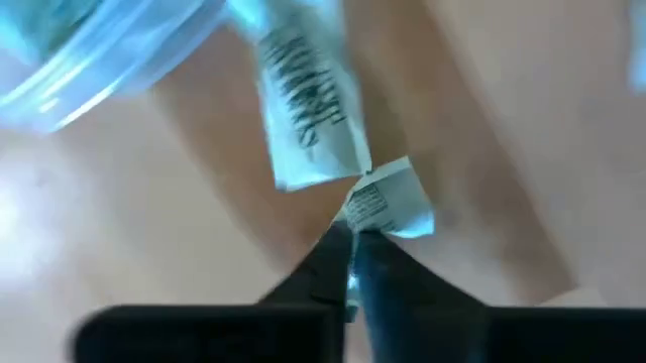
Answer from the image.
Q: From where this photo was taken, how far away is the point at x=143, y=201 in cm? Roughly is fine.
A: From the viewpoint of this photo, the point at x=143, y=201 is 11 centimeters away.
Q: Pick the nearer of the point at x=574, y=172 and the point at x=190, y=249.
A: In this photo, of the point at x=574, y=172 and the point at x=190, y=249, the one closer to the camera is the point at x=574, y=172.
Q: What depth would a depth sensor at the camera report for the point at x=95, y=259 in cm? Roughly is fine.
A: The z-distance from the camera to the point at x=95, y=259 is 12 centimeters.
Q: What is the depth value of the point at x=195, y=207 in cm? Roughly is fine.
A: The point at x=195, y=207 lies at roughly 11 centimeters from the camera.
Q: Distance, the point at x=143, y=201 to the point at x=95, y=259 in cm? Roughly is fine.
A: The segment joining the point at x=143, y=201 and the point at x=95, y=259 has a length of 3 centimeters.
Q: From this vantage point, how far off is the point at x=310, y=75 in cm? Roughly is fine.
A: The z-distance from the camera to the point at x=310, y=75 is 8 centimeters.
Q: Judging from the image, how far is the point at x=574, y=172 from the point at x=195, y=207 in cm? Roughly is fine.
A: The point at x=195, y=207 lies at a distance from the point at x=574, y=172 of about 11 centimeters.
